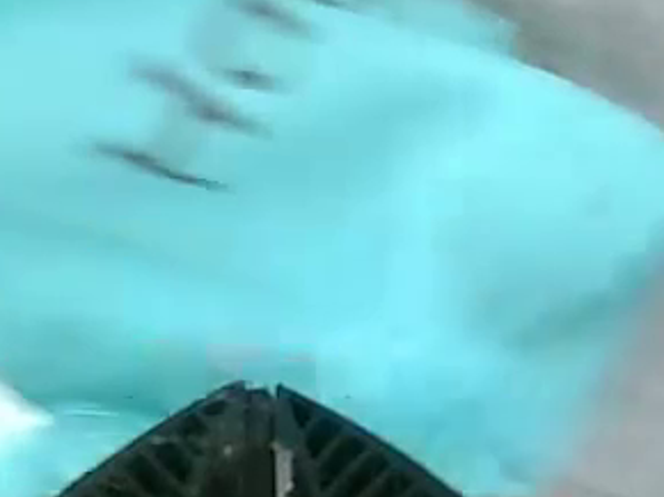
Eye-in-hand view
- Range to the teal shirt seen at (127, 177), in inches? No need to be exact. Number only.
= 8
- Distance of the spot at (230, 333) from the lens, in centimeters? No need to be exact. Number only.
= 20
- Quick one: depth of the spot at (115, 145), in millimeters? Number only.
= 193
